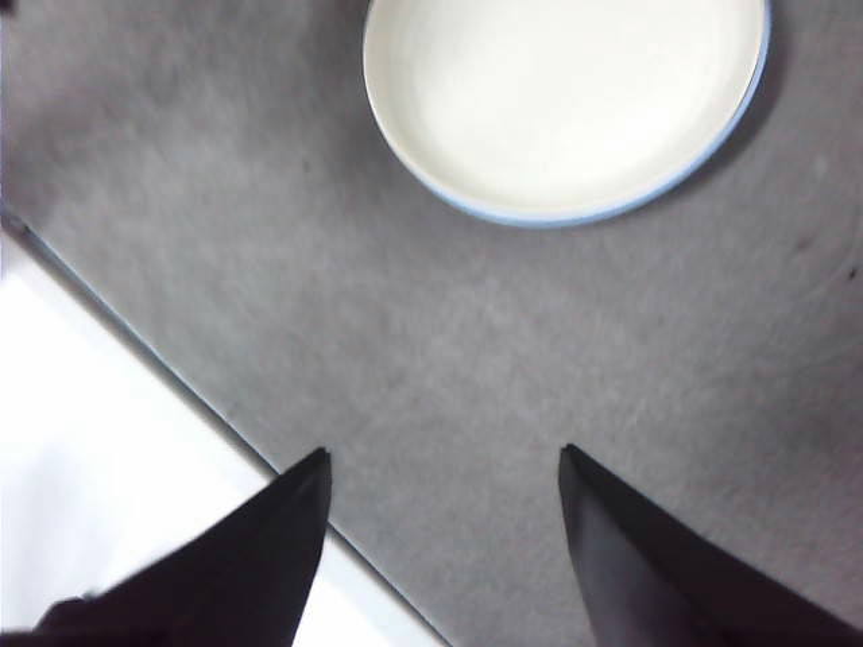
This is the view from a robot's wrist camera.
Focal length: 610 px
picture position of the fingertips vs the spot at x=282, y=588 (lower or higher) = higher
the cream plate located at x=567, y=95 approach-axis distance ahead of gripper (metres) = 0.247
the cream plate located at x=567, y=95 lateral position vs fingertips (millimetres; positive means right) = 67
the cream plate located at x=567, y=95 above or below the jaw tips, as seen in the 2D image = above
